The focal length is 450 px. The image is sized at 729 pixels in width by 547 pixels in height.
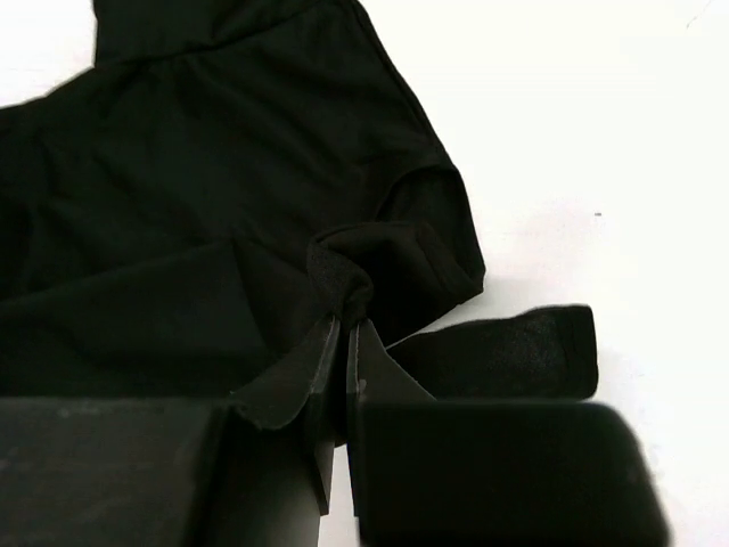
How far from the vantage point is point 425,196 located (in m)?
0.286

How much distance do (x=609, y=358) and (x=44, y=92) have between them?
42.1cm

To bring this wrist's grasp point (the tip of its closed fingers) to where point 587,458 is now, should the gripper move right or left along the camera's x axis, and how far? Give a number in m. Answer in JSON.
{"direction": "right", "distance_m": 0.022}

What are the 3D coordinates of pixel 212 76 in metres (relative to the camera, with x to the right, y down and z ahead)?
(-0.100, -0.134, 0.292)

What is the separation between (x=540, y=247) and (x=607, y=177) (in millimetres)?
60

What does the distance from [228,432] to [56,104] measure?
354 mm

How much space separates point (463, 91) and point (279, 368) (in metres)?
0.245

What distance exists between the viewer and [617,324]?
28.7 centimetres

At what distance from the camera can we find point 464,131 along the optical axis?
0.285 metres

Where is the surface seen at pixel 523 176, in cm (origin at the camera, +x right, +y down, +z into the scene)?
(10.1, -6.7, 28.4)

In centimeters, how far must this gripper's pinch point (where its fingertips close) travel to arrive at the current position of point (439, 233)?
15.3

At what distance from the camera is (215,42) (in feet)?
0.946

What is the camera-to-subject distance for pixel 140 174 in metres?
0.302

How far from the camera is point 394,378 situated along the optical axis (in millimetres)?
92

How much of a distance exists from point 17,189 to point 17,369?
125 millimetres

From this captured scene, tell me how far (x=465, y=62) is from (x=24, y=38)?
29.8cm

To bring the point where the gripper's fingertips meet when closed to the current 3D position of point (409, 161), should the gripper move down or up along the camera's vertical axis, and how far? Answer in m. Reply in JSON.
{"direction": "up", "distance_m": 0.091}

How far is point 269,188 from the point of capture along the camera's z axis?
0.976 feet

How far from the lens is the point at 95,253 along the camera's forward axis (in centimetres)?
30.4

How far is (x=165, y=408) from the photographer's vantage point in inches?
1.33

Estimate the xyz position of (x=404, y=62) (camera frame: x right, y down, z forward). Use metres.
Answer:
(0.026, -0.140, 0.284)

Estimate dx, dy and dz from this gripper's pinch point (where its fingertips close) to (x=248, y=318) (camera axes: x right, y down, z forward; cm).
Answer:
(-7.1, 0.9, 14.7)
